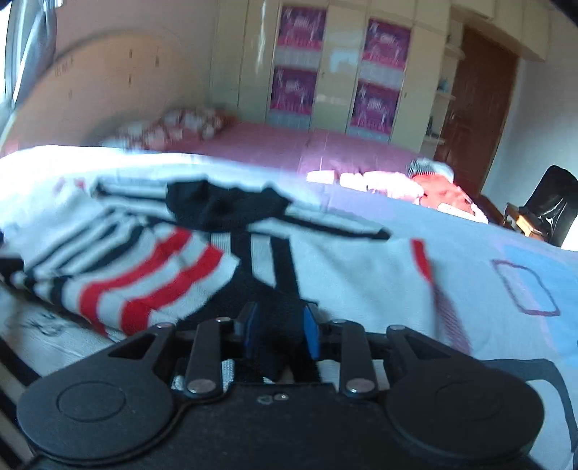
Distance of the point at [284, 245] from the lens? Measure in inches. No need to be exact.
10 in.

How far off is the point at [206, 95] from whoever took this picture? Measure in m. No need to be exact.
2.12 m.

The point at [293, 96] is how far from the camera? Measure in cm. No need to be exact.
216 cm.

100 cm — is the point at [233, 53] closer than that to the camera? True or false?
False.

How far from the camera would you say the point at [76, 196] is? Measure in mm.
284 mm.

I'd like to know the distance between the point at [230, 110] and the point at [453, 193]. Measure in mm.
2060 mm.

